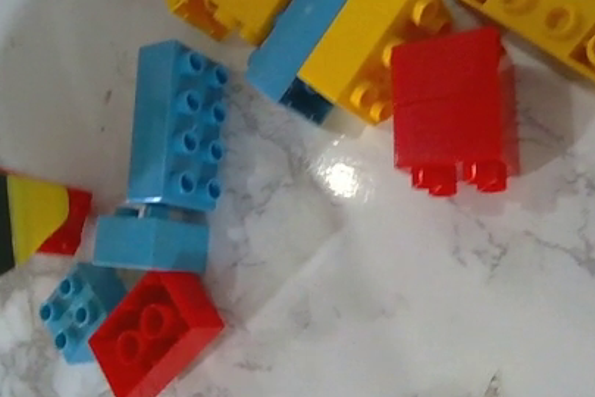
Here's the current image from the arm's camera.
length estimate for the blue brick at (178, 149): 6.1 centimeters
grip width for the blue brick at (178, 149): 3.4 centimeters
the yellow lego at (592, 9) camera distance: 16.2 centimeters
farther from viewpoint the blue brick at (178, 149) vs the yellow brick at (392, 9): the blue brick
